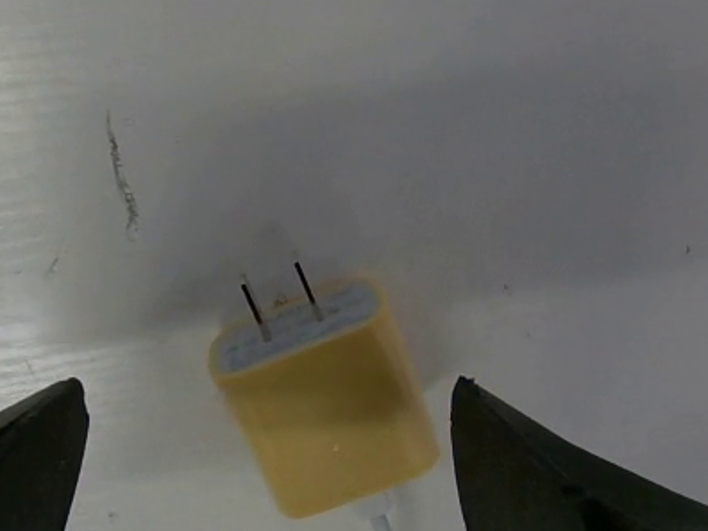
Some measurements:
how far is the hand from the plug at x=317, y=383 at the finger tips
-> 1.2 cm.
